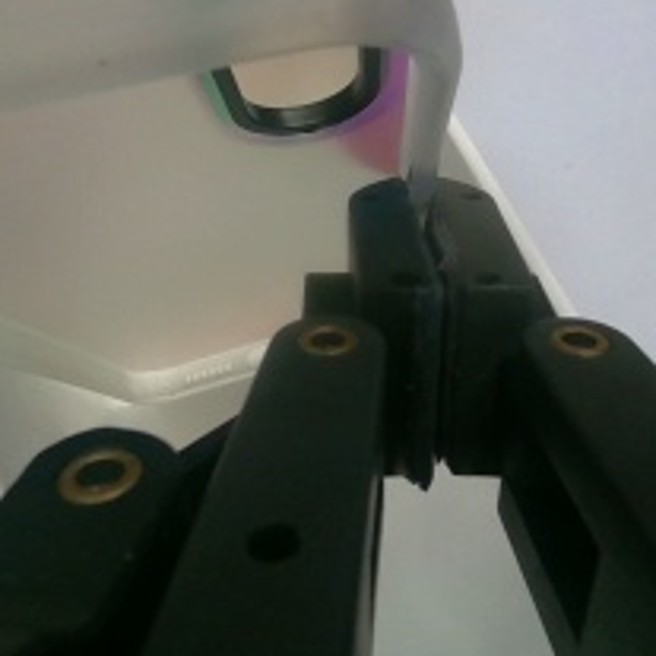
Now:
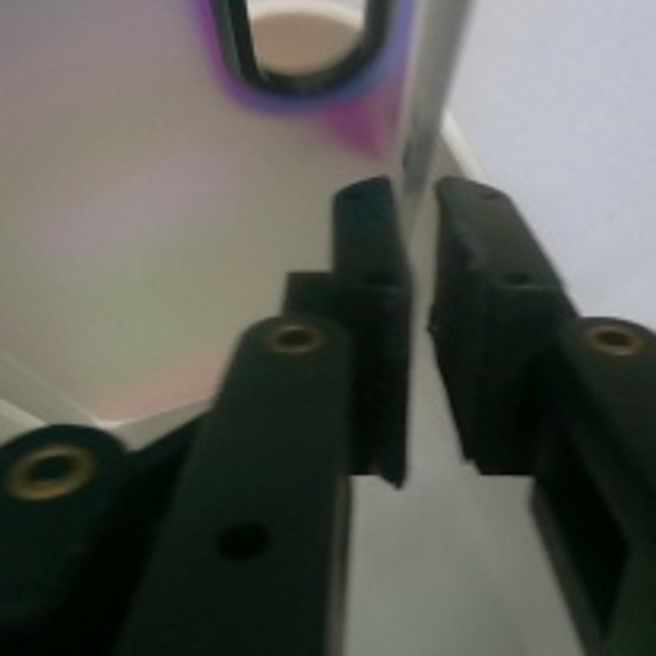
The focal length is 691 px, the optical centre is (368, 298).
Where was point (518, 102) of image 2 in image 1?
[483, 70]
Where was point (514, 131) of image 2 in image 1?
[481, 95]
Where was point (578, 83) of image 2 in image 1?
[536, 52]
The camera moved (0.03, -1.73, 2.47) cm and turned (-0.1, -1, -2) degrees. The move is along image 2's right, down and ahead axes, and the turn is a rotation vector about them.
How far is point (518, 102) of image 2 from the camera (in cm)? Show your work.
Match in image 1: (483, 70)
Lens distortion: small
Without the rotation = (483, 70) rotated by (0.1, 1, 2) degrees = (503, 72)
Shift in y = 72 - 102 = -30 px
Pixels from centre = 72 - 298 = -226 px
Depth = (focal length * move down - pixels from centre * move ahead) / shift = (691 * (-1.73) - (-226) * 2.47) / (-30) = (-1195.43 - (-558.22)) / (-30) = -637.21 / (-30) = 21.2 cm
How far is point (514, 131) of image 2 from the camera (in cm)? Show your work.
Match in image 1: (481, 95)
Lens distortion: small
Without the rotation = (481, 95) rotated by (0.1, 1, 2) degrees = (501, 97)
Shift in y = 97 - 131 = -34 px
Pixels from centre = 97 - 298 = -201 px
Depth = (focal length * move down - pixels from centre * move ahead) / shift = (691 * (-1.73) - (-201) * 2.47) / (-34) = (-1195.43 - (-496.47)) / (-34) = -698.96 / (-34) = 20.6 cm
